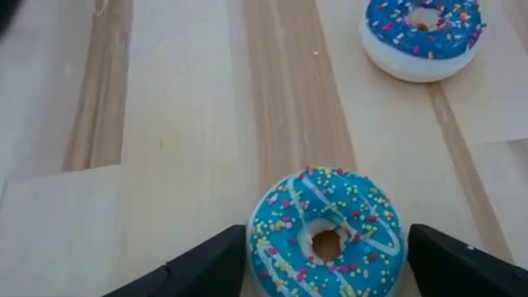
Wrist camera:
Operator: How far is the blue donut at (443, 43) from me, looking through this camera?
Robot: Maybe 11.0 cm.
Operator: what in-plane offset gets the end effector aligned with the blue donut at (443, 43) in the wrist cam view
Robot: Approximately 3.8 cm to the right and 6.3 cm up.
